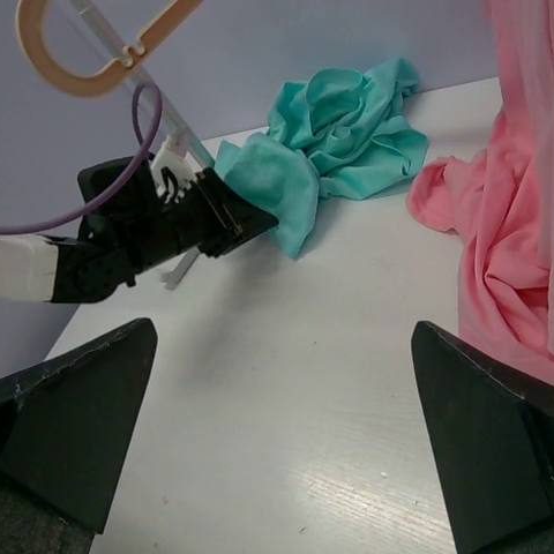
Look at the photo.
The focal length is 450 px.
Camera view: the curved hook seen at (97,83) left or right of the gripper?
I'd say left.

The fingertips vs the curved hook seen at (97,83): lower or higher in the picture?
In the picture, the fingertips appear lower than the curved hook seen at (97,83).

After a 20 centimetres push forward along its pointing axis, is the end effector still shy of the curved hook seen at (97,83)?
yes

